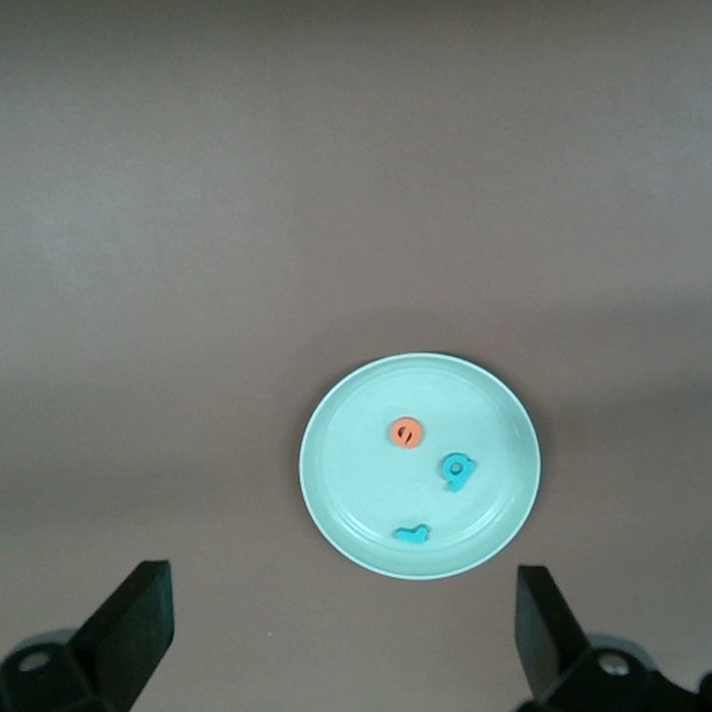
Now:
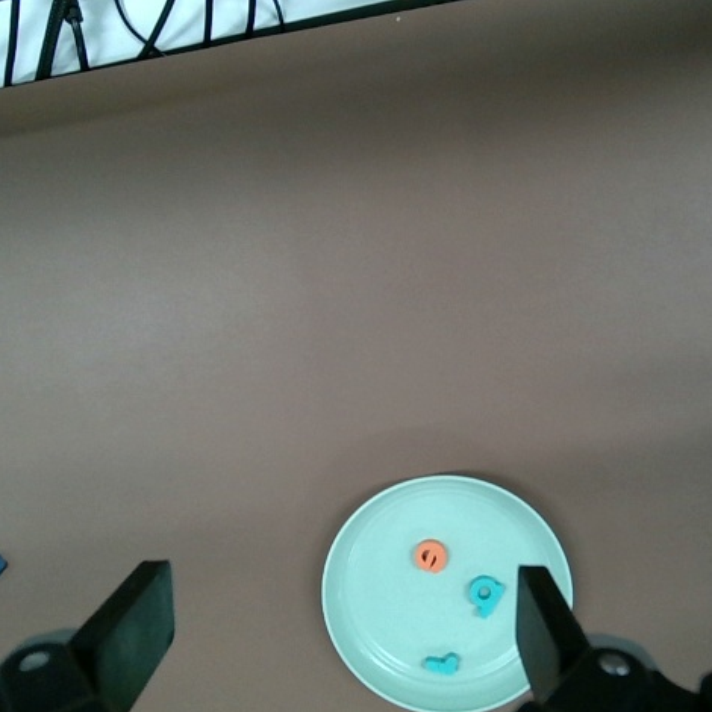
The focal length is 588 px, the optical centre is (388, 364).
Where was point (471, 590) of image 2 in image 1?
[444, 466]
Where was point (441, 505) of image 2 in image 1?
[419, 384]
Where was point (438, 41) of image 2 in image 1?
out of view
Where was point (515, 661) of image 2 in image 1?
[483, 534]
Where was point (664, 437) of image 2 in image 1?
[637, 324]
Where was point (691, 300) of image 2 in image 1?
[676, 189]
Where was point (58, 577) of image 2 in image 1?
[32, 448]
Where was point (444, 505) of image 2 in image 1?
[422, 384]
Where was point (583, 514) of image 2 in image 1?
[555, 396]
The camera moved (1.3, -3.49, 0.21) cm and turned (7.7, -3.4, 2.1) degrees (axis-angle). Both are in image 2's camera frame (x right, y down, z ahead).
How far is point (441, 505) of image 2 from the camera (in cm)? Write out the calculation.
Match in image 1: (419, 384)
Lens distortion: small
Without the rotation = (419, 384) rotated by (-7.7, 3.4, -2.1) degrees = (457, 462)
Parallax in y = 462 - 505 = -43 px
Pixels from centre = 462 - 364 = 98 px
Depth = (focal length * move down - pixels from centre * move ahead) / parallax = (588 * (-3.49) - 98 * 0.21) / (-43) = (-2052.12 - 20.58) / (-43) = -2072.7 / (-43) = 48.2 cm
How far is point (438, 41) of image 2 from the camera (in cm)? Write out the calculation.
Match in image 1: out of view, so can't triangulate
Depth by eye ≈ 46.0 cm
